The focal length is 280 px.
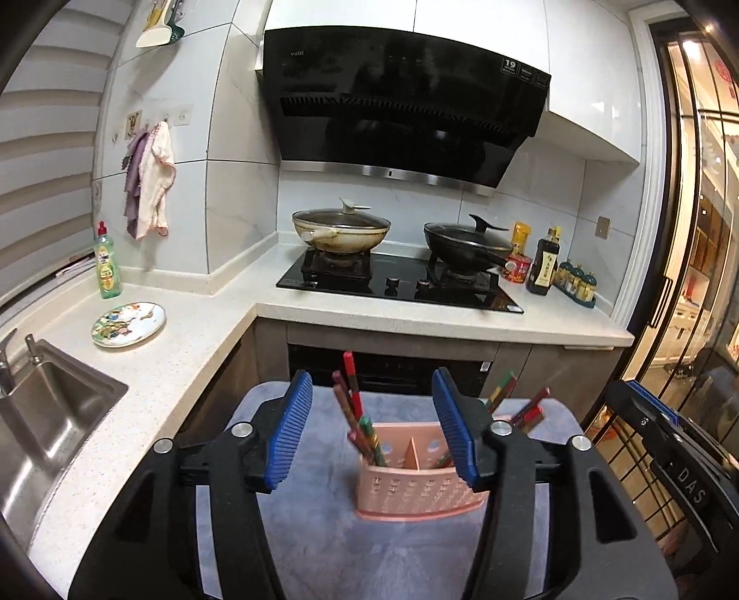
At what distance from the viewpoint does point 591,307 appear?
3.139ft

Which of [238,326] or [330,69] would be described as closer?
[238,326]

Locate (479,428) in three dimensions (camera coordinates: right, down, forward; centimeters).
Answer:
(3.3, 3.9, 7.6)

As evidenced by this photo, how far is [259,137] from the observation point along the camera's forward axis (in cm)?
81.7

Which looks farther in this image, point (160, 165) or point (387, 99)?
point (387, 99)

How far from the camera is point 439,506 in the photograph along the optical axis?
0.936ft

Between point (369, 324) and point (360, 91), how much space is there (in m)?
0.700

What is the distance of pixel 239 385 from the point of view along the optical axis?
0.628m

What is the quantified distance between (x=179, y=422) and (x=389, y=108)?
1.008m

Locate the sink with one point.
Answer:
(41, 415)

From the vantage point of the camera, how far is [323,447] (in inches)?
16.02

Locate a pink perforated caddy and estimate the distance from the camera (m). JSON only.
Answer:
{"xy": [415, 489], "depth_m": 0.256}

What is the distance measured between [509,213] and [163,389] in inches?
54.25

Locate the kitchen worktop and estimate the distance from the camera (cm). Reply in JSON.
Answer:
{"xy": [194, 341], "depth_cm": 49.4}

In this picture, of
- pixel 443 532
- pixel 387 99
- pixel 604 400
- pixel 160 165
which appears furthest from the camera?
pixel 604 400

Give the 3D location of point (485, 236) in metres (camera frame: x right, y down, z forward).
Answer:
(0.379, -0.209, 0.869)

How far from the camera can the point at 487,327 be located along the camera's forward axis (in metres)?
0.713

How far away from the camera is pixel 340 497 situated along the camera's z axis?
326 mm

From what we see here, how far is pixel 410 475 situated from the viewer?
236mm

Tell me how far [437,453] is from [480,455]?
30.1cm

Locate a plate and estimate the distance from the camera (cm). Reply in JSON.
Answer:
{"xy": [128, 324], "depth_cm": 47.0}

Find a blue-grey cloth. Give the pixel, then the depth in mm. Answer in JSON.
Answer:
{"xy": [323, 530], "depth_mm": 273}
